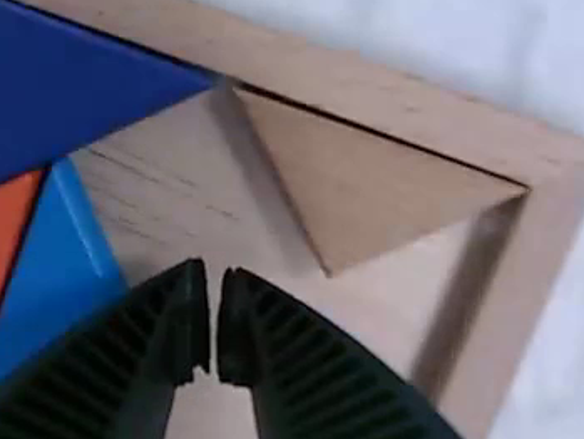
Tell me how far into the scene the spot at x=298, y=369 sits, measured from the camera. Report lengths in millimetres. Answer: 105
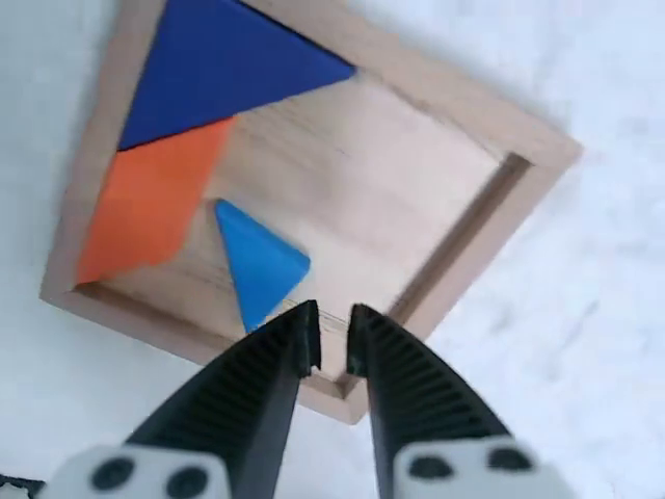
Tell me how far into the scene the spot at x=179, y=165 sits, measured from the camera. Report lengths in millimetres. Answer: 137
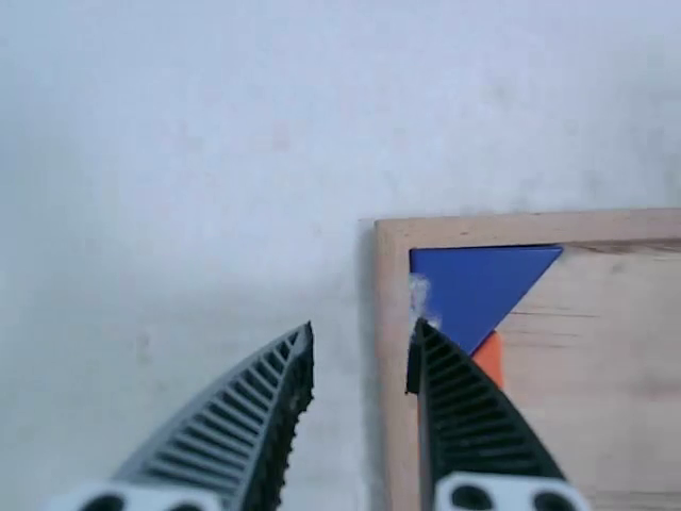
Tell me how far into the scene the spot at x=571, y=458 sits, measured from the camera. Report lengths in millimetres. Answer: 137
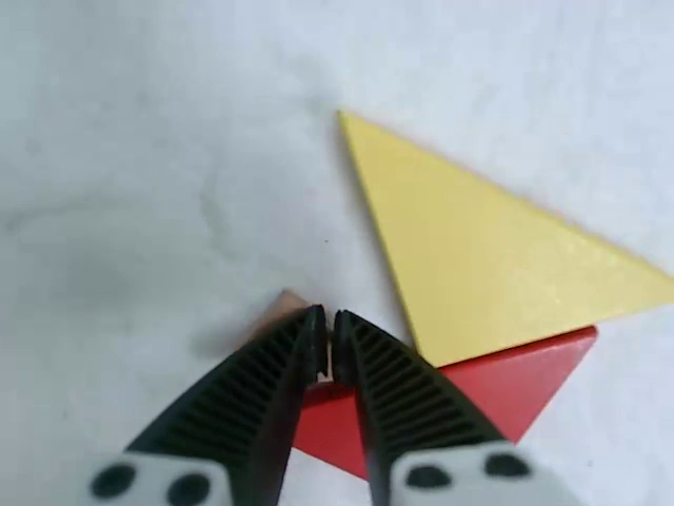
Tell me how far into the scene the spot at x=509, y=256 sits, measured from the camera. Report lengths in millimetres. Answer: 112
